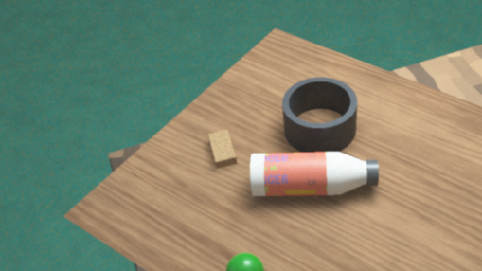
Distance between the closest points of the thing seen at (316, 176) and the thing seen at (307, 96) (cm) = 2.6
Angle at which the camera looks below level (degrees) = 45
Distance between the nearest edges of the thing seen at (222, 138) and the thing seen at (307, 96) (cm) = 6.9
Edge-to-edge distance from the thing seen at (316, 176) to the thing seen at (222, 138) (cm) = 2.9
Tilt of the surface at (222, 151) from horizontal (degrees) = 0
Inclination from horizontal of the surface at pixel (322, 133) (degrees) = 89
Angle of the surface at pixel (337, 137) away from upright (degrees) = 0
